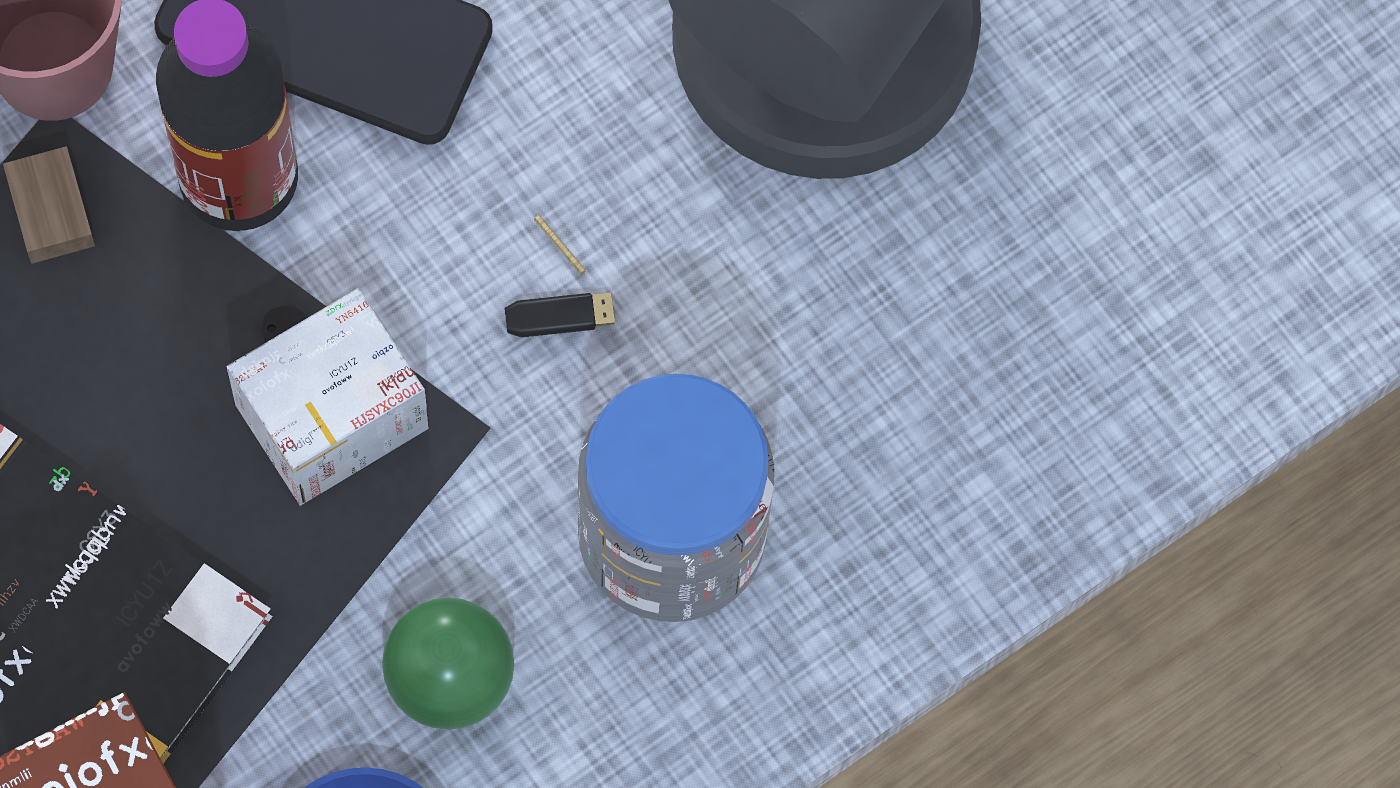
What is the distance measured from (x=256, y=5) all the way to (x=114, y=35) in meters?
0.091

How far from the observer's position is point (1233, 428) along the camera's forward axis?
2.095 metres

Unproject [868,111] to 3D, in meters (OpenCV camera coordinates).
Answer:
(0.075, -0.126, 2.098)

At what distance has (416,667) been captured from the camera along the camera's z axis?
1998mm

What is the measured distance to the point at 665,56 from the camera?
214.1 centimetres

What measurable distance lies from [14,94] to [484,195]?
0.701 feet

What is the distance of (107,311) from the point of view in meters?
2.096

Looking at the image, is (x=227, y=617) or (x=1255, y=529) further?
(x=1255, y=529)

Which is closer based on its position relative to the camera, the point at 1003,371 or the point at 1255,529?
the point at 1003,371

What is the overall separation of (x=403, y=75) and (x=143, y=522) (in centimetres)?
23.9

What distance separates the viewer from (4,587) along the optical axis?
2042 millimetres

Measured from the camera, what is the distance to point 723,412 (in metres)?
1.970

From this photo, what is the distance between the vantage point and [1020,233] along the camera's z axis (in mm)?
2120

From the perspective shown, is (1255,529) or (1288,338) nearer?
(1288,338)

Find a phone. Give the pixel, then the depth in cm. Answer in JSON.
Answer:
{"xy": [370, 55], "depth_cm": 212.9}

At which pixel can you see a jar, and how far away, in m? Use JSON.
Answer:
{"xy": [674, 497], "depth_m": 1.958}

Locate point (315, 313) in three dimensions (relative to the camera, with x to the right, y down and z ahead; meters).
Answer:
(-0.166, -0.035, 2.037)

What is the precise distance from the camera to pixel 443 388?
2091 millimetres

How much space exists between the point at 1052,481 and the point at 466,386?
0.864ft
